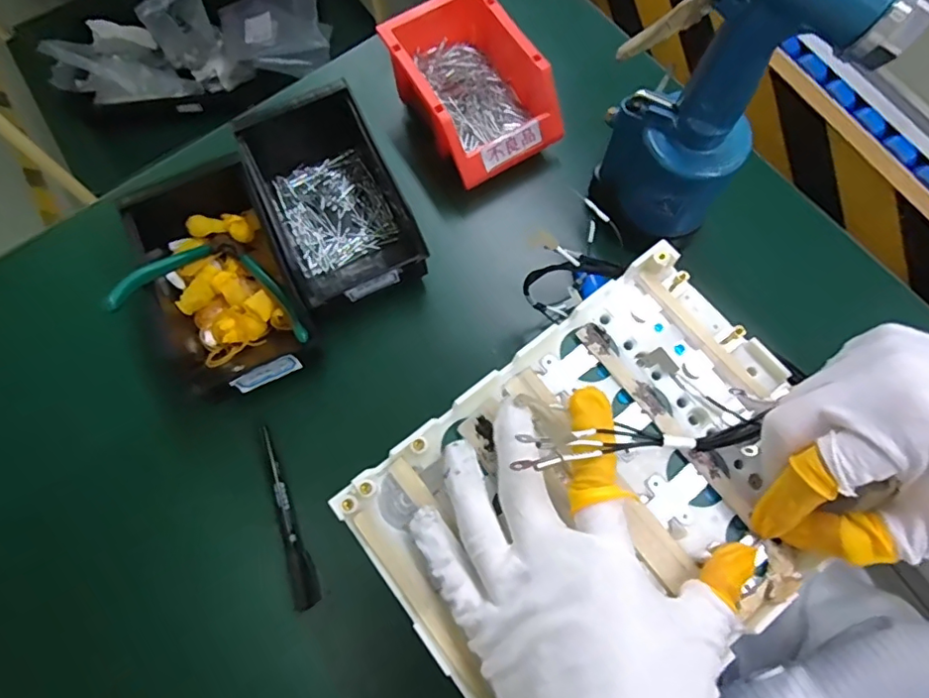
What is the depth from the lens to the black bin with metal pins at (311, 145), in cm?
47.5
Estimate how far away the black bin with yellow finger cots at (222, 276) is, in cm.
44.8
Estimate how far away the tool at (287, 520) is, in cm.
42.7
